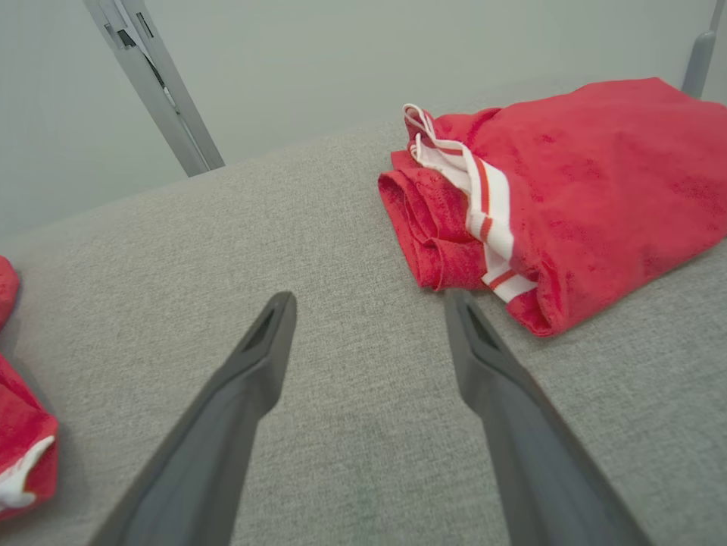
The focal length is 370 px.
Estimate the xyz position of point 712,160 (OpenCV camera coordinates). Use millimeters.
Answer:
(164, -53, 172)

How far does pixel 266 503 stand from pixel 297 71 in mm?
652

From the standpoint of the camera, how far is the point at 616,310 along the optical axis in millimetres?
157

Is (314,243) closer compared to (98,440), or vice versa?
(98,440)

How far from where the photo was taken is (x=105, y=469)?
0.152 meters

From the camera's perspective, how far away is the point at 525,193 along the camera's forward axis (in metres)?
0.164

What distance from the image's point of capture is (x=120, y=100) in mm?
594

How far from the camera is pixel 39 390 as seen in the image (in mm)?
189

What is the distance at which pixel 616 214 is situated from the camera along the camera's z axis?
16.1 cm

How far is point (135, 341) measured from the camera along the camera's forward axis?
200 mm

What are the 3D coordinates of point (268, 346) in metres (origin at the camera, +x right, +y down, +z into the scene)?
(-0.022, 0.017, 0.087)

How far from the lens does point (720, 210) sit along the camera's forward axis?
16.4 centimetres

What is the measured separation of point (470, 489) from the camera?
124 millimetres

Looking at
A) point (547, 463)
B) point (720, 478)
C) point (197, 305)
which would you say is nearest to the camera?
point (547, 463)

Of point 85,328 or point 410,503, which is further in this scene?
point 85,328

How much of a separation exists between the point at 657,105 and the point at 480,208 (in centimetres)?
15.5

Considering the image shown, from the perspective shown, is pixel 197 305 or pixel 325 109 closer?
pixel 197 305

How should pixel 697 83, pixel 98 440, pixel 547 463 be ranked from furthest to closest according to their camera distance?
pixel 697 83 > pixel 98 440 > pixel 547 463

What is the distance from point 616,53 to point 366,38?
479 mm

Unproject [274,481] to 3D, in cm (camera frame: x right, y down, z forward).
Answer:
(-3.3, 7.7, 13.6)

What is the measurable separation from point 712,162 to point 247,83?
0.635m

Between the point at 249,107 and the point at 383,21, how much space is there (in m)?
0.264

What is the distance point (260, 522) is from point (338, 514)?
0.028 meters
